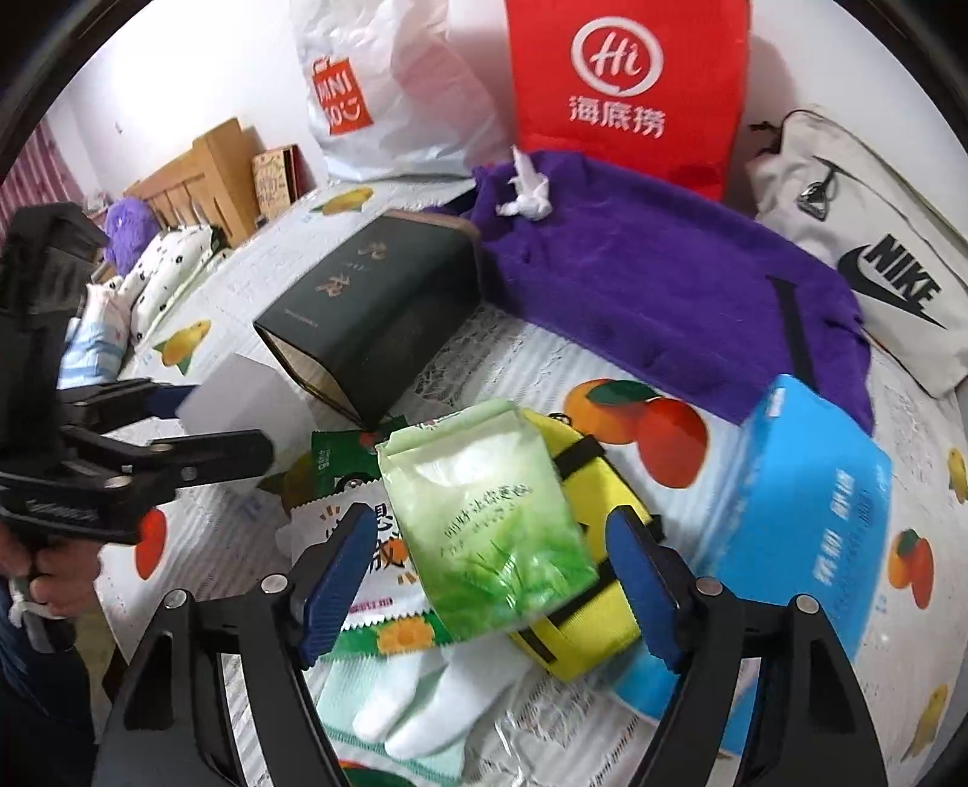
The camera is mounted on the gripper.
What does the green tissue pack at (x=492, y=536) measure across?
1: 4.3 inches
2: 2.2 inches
2
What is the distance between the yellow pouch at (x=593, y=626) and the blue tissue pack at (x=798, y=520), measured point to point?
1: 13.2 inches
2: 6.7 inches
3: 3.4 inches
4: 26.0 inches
3
